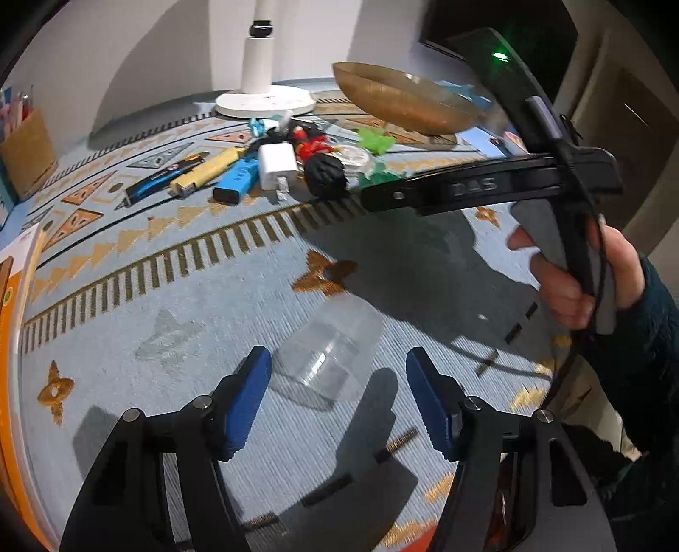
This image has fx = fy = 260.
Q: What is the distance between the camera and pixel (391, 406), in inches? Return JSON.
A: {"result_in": 4.7}
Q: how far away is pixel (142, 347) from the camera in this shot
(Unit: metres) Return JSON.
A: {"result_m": 0.112}
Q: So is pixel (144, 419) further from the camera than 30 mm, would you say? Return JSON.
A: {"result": true}
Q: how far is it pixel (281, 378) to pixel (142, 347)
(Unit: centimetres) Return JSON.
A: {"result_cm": 8.2}
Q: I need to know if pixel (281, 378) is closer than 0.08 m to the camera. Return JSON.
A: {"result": false}
